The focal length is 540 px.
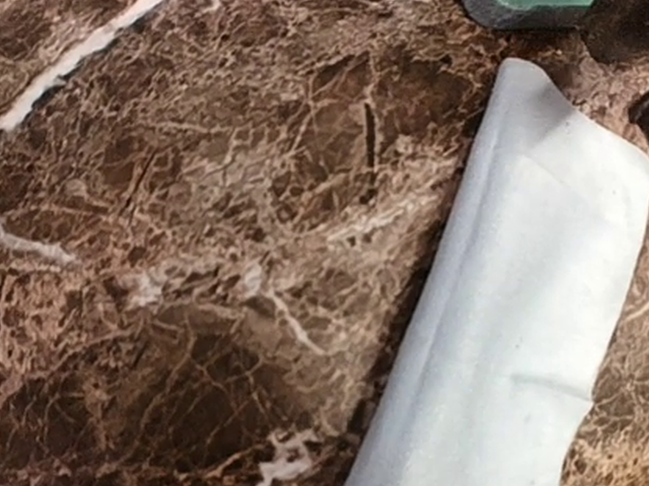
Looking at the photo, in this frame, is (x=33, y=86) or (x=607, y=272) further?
(x=607, y=272)

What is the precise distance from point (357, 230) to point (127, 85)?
0.225ft

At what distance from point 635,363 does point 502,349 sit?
0.171 ft

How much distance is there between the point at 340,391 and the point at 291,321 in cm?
2.1

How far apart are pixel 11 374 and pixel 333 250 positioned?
8.5 centimetres

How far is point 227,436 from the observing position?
12.1cm

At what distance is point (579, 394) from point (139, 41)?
153 millimetres

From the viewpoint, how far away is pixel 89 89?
0.404 feet

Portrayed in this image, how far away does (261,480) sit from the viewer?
121 mm

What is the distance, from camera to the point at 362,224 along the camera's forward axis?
13.3 centimetres

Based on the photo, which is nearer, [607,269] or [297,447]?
[297,447]

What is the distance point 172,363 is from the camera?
0.120 meters

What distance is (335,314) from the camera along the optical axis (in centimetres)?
12.9

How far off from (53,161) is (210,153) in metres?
0.039

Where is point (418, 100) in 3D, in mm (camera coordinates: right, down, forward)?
(25, -38, 139)

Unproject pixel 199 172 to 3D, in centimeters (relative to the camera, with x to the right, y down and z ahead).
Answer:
(-3.0, -1.7, 12.6)

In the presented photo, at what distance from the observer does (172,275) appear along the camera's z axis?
0.123 meters

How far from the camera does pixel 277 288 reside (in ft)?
0.417

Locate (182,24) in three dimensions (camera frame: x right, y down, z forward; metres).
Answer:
(-0.037, -0.057, 0.129)

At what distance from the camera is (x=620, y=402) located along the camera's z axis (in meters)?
0.142
